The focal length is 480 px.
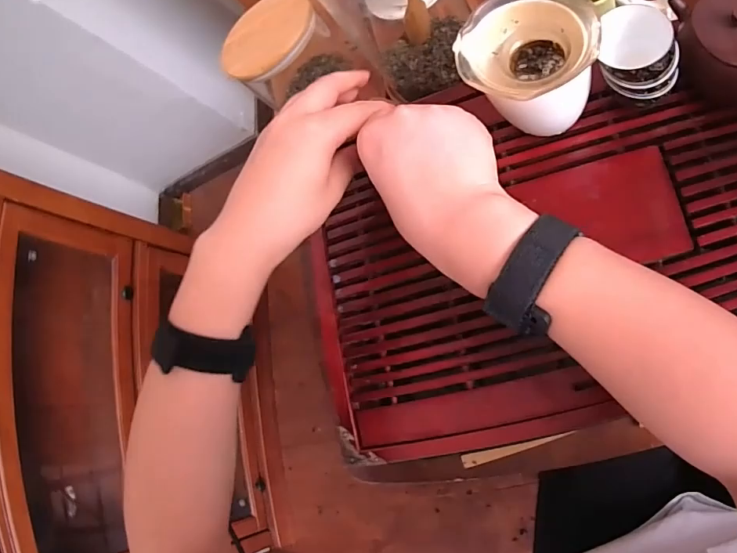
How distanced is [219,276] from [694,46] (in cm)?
34.7

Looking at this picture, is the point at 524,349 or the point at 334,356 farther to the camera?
the point at 334,356

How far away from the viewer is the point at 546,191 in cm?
32.1

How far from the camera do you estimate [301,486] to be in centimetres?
119.8

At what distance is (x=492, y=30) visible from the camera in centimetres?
26.4

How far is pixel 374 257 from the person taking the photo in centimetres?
37.9

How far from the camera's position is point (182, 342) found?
0.848 ft

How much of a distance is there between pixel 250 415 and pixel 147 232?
0.534m

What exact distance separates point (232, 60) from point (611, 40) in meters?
0.322

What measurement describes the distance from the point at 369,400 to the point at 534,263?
19.4cm

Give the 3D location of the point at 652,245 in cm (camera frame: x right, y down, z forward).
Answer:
(18.6, -2.0, 27.7)

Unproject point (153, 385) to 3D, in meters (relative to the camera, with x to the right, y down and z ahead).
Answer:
(-0.129, 0.064, 0.260)

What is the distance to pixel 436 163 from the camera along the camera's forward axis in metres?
0.246

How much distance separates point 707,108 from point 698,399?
0.221 meters

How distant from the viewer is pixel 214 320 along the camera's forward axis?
26.6 centimetres

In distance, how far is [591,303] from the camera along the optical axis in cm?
20.3

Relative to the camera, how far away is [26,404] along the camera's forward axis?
1104mm

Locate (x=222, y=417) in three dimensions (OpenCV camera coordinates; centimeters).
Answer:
(-9.2, 8.6, 27.9)

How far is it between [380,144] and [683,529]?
0.373 meters
